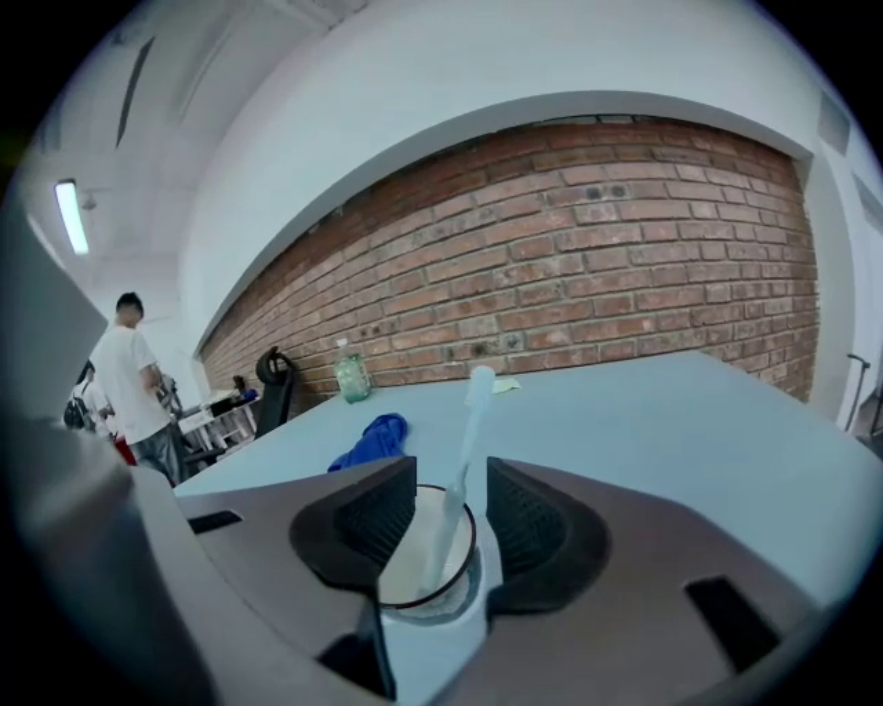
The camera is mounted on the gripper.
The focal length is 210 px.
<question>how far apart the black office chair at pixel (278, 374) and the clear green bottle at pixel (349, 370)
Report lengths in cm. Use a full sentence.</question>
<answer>The actual distance between the black office chair at pixel (278, 374) and the clear green bottle at pixel (349, 370) is close to 43.9 cm.</answer>
